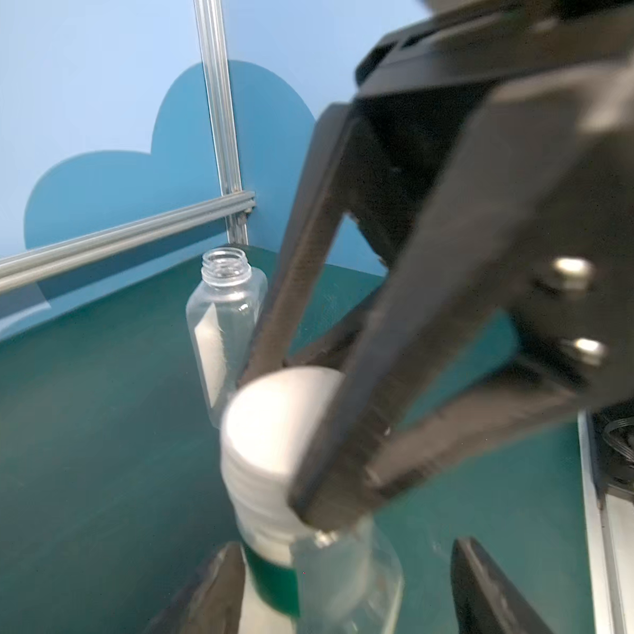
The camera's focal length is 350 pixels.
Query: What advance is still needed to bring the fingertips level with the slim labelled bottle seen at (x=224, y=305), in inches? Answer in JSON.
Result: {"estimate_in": 8.0}
